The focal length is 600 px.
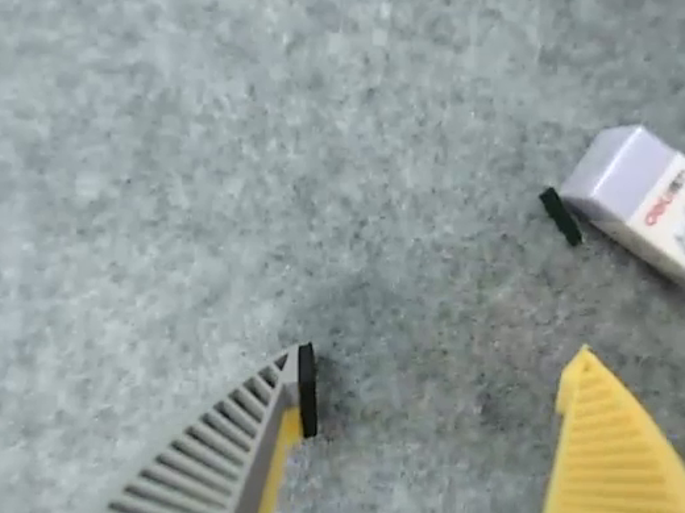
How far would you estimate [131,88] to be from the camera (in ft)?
0.377

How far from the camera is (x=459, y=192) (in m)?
0.120

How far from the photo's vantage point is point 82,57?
0.114 meters

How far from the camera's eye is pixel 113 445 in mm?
125

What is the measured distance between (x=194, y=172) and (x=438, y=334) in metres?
0.059

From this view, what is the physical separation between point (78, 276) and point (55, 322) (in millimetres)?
11

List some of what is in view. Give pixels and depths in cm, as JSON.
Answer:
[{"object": "eraser", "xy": [680, 242], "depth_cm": 10.7}]

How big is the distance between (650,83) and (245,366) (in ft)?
0.321

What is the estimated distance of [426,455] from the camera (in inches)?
5.01

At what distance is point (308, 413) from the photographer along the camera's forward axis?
4.44 inches

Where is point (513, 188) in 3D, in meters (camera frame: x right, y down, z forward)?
(0.034, -0.013, 0.120)

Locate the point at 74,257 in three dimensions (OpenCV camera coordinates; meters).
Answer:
(-0.053, 0.000, 0.119)

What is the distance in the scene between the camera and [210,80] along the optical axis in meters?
0.115

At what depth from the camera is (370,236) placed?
0.120 m

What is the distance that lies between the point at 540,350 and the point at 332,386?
4.4 centimetres
